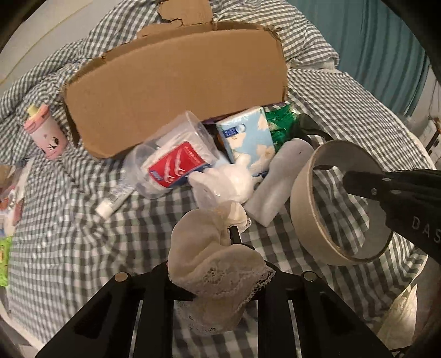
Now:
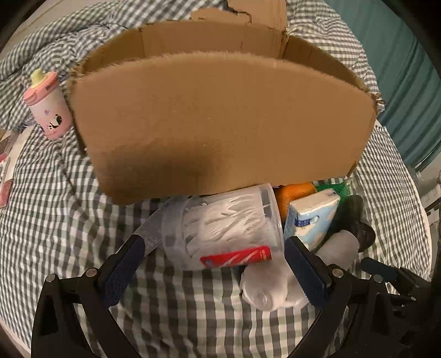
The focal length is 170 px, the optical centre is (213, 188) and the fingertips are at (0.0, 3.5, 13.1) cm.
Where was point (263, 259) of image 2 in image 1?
[193, 159]
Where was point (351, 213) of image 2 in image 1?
[299, 127]
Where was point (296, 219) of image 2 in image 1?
[222, 130]
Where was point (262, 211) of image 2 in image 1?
[185, 125]
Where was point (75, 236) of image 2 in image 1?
[73, 205]
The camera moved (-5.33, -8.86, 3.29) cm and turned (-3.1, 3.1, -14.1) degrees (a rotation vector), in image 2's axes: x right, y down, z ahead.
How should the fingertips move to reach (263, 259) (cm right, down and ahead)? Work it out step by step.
In image 1: (193, 159)
Lens distortion: small
Corrected for the turn = (193, 159) rotated by (3.1, -3.1, 14.1) degrees = (192, 144)
Parallax in y = 144 - 259 = -115 px
Pixels from centre = 144 - 188 = -44 px
Depth = (focal length × move down - pixels from centre × move ahead) / parallax = (170 × (-8.86) - (-44) × 3.29) / (-115) = (-1506.2 - (-144.76)) / (-115) = -1361.44 / (-115) = 11.8 cm
Right of the camera ≈ 3.8 cm
Down from the camera ≈ 5.4 cm
Offset = (right, down, depth) - fingertips = (3.8, 5.4, 11.8) - (0.0, 3.5, 13.1) = (3.8, 1.9, -1.3) cm
Between the fingers? maybe
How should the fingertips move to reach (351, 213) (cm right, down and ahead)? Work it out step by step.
In image 1: (299, 127)
Lens distortion: too large to triangulate
Depth ≈ 15.3 cm
Right of the camera ≈ 16.8 cm
Down from the camera ≈ 3.0 cm
Offset = (right, down, depth) - fingertips = (16.8, 3.0, 15.3) - (0.0, 3.5, 13.1) = (16.8, -0.5, 2.2) cm
Between the fingers? no
